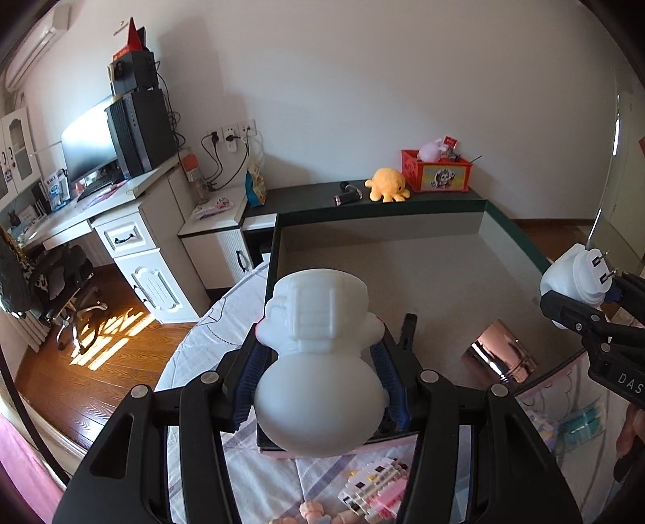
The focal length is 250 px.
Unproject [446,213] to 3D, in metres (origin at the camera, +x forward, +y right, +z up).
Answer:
(0.281, 0.165, 0.066)

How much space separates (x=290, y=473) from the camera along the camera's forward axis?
125mm

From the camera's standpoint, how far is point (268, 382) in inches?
2.84

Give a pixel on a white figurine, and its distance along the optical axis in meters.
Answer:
(319, 363), 0.070 meters

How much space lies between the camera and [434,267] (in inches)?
10.29

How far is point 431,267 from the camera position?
26.2 centimetres

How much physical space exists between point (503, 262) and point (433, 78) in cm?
119.8

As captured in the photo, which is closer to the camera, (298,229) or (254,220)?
(298,229)

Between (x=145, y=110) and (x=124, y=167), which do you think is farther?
(x=124, y=167)

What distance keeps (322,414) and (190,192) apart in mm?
1250

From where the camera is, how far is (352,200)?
1.021 m

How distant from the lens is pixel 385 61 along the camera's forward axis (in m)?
0.853

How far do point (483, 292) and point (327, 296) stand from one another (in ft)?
0.761

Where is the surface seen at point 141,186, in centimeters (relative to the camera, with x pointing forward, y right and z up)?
(70.0, -63.3, 28.3)

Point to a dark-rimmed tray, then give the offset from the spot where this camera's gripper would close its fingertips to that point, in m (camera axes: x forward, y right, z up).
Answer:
(520, 238), offset (0.081, 0.233, 0.065)

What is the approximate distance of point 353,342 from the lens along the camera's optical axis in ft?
0.255

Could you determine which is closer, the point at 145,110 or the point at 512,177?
the point at 145,110

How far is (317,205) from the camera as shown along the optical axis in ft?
3.464

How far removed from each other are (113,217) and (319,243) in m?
0.878

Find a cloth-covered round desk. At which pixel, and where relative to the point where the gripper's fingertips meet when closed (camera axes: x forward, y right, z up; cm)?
(194, 343), offset (8.5, -12.1, -4.2)
